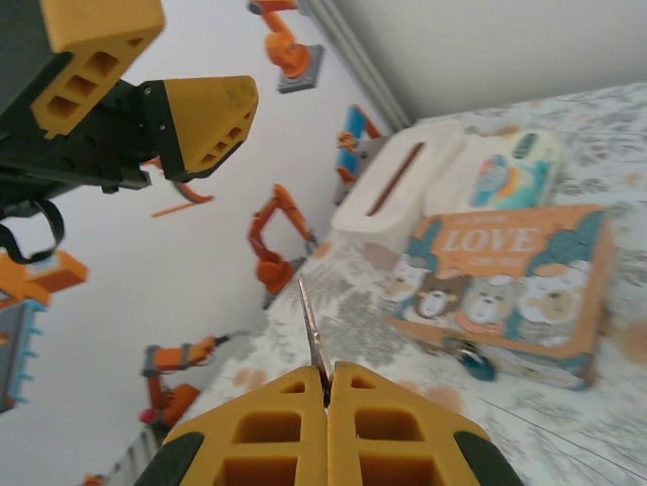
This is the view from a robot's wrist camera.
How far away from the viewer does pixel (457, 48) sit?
About 652 mm
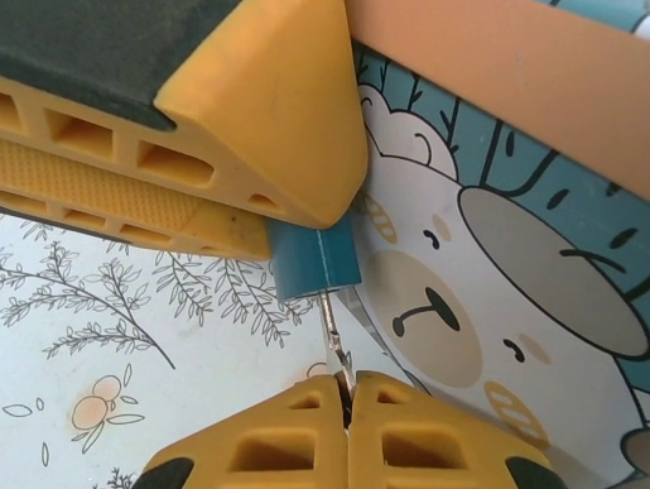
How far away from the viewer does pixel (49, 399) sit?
About 151 mm
